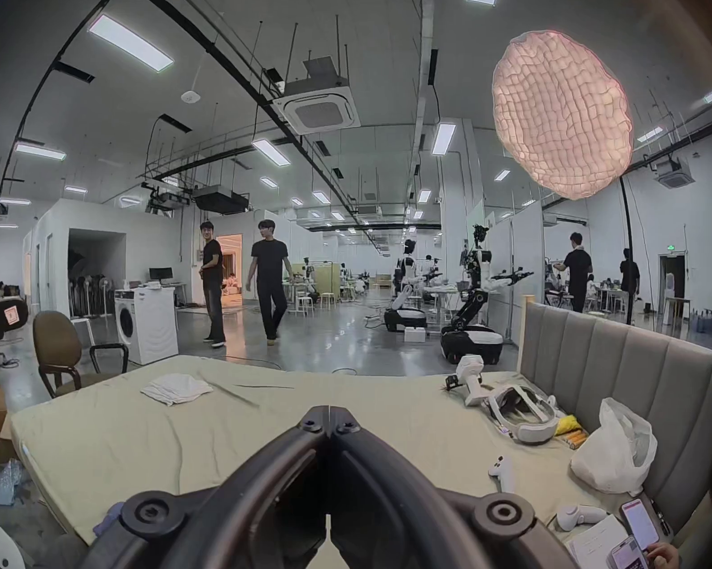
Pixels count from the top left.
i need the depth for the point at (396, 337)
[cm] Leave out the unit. 385.3
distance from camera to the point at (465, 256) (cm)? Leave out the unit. 278.7
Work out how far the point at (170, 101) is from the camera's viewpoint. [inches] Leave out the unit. 149.9
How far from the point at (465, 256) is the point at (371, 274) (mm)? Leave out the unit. 5232
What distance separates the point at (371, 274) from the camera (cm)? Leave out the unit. 795.8
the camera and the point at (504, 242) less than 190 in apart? Yes.
